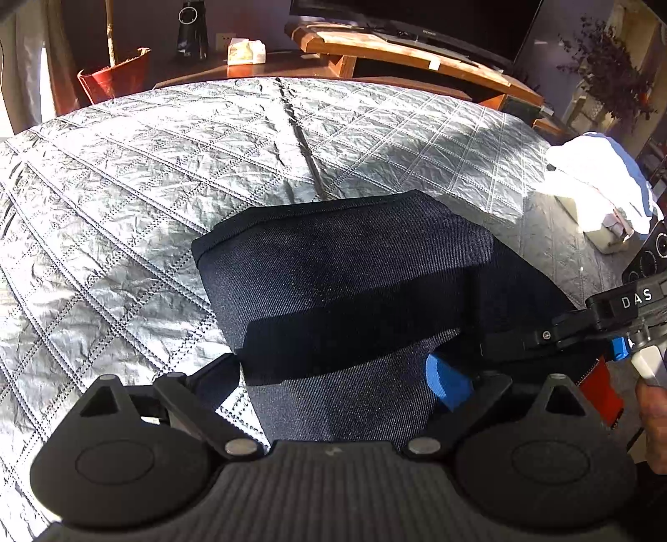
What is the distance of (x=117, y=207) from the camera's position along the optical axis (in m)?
0.235

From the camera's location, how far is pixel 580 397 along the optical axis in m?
0.068

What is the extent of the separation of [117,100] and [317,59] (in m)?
0.843

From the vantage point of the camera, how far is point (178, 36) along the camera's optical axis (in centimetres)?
71.8

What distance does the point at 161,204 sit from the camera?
0.804 feet

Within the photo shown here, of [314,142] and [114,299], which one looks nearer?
[114,299]

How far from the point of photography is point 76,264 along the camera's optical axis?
0.194m

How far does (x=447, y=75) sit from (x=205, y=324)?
1215mm

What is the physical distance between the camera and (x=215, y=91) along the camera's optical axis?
1.278 ft

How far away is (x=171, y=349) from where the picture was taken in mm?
176

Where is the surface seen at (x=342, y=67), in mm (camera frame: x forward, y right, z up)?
(837, 32, 697)

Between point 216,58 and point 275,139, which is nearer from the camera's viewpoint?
point 275,139

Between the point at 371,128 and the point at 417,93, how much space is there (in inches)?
8.72

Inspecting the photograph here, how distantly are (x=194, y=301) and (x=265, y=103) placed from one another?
0.320 meters

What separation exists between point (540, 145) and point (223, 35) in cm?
114.4

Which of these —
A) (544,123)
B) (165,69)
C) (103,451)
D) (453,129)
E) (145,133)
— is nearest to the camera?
(103,451)

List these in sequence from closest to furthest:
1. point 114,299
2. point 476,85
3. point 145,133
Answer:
point 114,299, point 145,133, point 476,85

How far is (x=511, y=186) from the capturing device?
0.376 metres

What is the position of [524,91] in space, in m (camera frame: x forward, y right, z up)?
(1.023, 0.881, 0.871)

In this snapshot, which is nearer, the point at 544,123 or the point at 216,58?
the point at 216,58

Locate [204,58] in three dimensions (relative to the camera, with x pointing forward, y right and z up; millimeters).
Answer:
(838, -465, 806)

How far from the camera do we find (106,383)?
7.4cm

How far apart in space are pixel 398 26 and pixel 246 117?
3.159 feet
